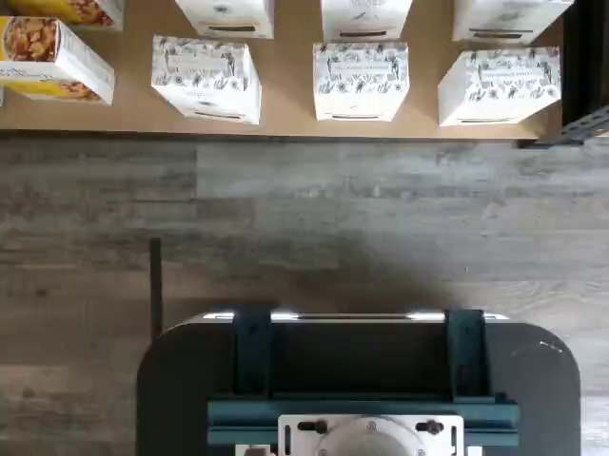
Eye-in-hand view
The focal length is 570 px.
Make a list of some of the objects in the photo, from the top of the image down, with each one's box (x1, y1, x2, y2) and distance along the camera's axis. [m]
1. yellow cereal box: [0, 16, 114, 104]; 0.726 m
2. white floral box: [151, 35, 262, 124]; 0.739 m
3. white floral box: [313, 43, 409, 122]; 0.737 m
4. white floral box: [439, 48, 561, 125]; 0.728 m

